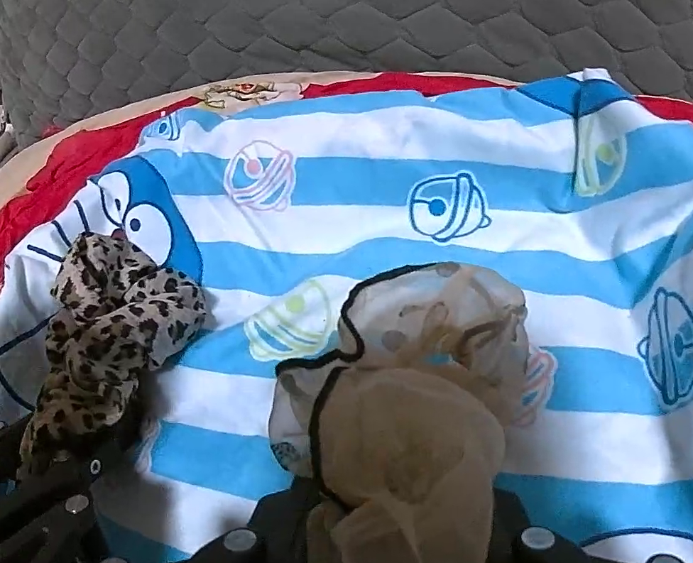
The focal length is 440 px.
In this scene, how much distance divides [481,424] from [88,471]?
0.114m

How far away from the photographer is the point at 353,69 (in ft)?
1.277

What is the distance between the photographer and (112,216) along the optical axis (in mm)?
211

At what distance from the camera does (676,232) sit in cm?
12.0

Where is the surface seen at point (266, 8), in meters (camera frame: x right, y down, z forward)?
(-0.085, -0.273, 0.367)

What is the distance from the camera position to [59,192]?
306 millimetres

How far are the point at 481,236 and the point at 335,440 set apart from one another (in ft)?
0.386

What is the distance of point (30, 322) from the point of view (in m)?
0.166

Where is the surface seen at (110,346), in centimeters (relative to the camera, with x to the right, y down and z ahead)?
(-7.9, 1.9, 13.0)

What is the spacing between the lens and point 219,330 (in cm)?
17.1

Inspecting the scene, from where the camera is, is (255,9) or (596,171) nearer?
(596,171)

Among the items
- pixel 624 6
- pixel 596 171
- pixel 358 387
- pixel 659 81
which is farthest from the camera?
pixel 659 81

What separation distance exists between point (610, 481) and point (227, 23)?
48.0 centimetres

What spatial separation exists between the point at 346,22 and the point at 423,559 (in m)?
0.418

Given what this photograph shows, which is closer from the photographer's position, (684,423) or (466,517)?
(466,517)

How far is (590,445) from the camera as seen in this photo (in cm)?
11.0

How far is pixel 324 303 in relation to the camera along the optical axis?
168 millimetres
